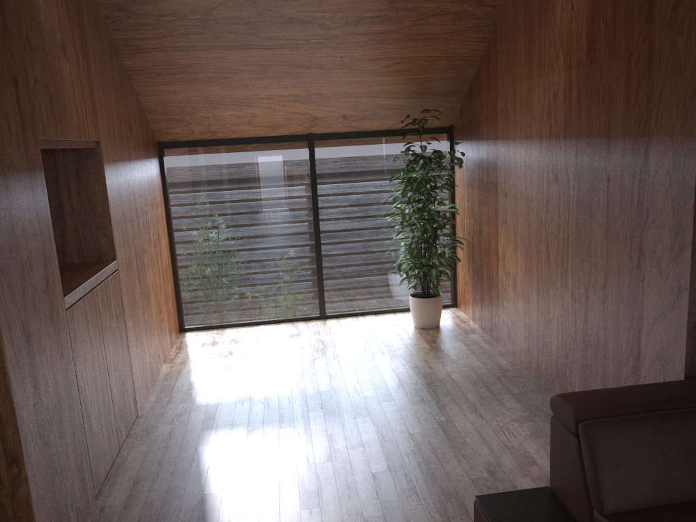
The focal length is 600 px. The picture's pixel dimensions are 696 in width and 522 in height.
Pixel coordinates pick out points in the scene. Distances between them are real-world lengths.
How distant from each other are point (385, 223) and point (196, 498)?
2992 millimetres

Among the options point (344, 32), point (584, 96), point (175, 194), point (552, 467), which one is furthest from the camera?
point (175, 194)

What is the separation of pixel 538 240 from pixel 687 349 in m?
1.33

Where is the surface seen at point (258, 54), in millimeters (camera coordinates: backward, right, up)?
(-3896, -642, 1360)

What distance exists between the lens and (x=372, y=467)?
109 inches

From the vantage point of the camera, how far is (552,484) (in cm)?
221

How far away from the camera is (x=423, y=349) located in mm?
4291

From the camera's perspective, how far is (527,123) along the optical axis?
3521 mm

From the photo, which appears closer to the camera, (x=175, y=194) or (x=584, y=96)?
(x=584, y=96)

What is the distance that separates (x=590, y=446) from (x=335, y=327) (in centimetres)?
316

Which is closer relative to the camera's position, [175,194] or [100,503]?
[100,503]

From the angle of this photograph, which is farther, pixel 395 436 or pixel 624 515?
pixel 395 436

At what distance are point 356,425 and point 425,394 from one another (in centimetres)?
53

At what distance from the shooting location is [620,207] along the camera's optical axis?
2.63 meters

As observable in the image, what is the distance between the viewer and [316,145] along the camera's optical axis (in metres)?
4.91

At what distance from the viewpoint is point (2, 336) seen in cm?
192

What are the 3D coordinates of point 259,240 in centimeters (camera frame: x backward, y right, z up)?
(-499, -82, 20)

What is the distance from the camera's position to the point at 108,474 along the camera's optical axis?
2.86m

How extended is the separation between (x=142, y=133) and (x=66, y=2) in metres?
1.44

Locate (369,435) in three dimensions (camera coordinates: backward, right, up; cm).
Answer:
(-309, 6, -88)

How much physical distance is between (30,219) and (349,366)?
2.34 m

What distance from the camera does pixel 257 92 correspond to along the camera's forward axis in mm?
4269

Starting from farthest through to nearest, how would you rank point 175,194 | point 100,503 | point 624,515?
point 175,194, point 100,503, point 624,515
